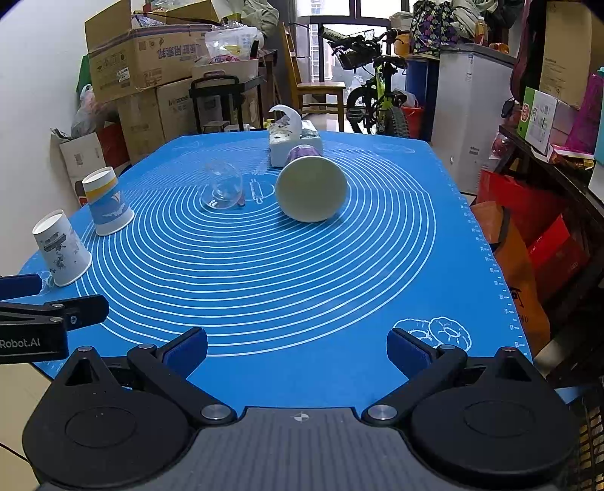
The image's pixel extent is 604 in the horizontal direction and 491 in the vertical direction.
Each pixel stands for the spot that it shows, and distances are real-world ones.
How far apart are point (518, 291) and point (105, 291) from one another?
2.631ft

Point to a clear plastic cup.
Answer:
[223, 184]

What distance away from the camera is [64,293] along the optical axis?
25.4 cm

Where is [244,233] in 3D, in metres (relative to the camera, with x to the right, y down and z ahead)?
(-0.065, -0.038, 0.322)

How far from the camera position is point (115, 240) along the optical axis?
329 mm

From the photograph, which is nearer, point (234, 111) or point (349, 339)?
point (349, 339)

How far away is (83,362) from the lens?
68 mm

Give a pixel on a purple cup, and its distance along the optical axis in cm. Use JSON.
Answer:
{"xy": [310, 186], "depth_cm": 30.6}

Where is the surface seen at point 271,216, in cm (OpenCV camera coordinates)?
(-3.6, -6.2, 34.6)

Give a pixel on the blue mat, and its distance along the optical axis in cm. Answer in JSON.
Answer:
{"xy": [302, 264], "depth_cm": 27.9}

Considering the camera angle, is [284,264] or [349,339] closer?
[349,339]

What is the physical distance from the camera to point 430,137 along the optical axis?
67.50 inches

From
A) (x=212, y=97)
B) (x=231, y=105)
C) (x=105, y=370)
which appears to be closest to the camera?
(x=105, y=370)

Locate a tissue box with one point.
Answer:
[292,145]

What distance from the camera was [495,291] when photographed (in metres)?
0.237

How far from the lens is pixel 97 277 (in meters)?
0.274

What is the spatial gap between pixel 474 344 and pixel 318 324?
134 millimetres

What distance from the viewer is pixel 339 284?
25.7cm

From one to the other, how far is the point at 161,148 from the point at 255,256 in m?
0.552

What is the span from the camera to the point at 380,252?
28.9cm

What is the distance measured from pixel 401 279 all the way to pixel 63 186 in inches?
58.78
